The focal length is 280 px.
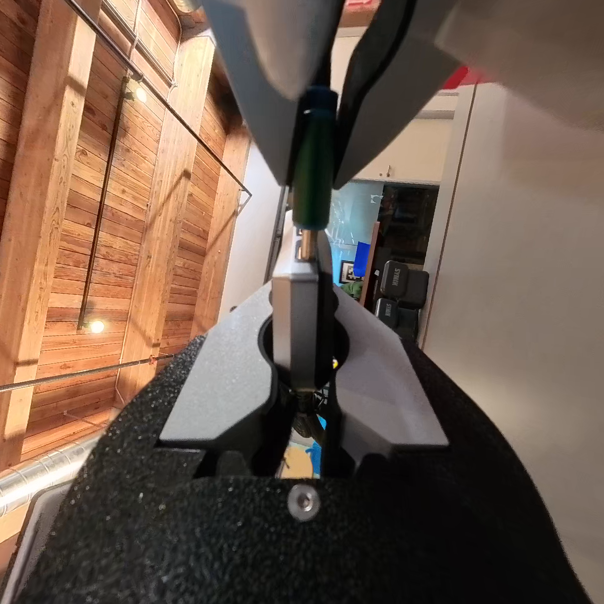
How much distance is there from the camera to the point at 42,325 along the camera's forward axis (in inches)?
79.45

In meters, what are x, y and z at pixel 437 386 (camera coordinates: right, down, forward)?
(0.038, 0.024, 0.077)

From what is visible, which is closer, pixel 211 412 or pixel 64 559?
pixel 64 559

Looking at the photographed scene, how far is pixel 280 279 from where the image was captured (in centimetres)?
7.7

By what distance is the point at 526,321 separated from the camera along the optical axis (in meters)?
0.193

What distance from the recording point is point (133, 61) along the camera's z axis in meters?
2.764

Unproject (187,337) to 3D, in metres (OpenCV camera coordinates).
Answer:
(-1.801, 0.583, 4.328)

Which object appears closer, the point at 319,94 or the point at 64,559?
the point at 64,559

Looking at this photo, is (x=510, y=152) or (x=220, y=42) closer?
(x=220, y=42)

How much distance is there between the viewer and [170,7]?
3089mm

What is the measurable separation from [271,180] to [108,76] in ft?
7.242

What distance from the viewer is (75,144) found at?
204.8 cm

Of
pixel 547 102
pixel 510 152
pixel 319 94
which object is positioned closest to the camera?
pixel 547 102

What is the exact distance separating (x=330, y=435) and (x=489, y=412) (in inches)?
8.00

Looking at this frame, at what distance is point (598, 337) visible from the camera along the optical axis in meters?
0.131

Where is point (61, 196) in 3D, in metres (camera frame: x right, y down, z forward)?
(-1.728, -0.752, 2.015)

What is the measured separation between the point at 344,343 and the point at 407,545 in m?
0.056

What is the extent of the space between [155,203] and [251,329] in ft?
12.150

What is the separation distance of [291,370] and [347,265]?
2715mm

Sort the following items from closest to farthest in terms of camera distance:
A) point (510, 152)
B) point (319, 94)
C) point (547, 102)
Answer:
point (547, 102), point (319, 94), point (510, 152)

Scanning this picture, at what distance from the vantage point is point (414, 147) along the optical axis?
394.6 cm

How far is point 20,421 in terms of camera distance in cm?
197.9

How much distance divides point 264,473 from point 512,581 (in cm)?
6.0
